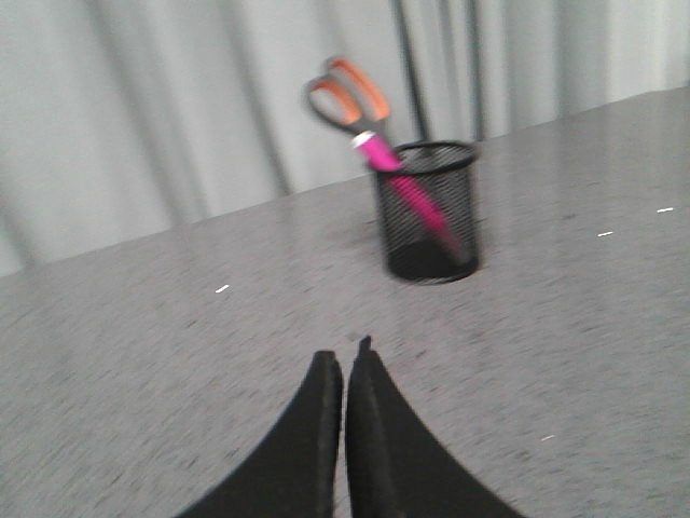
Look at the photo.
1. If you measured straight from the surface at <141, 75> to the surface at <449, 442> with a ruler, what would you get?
49.8 cm
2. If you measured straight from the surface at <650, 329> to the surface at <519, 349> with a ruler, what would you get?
8.1 cm
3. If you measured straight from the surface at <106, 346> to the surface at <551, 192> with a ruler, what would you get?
44.9 cm
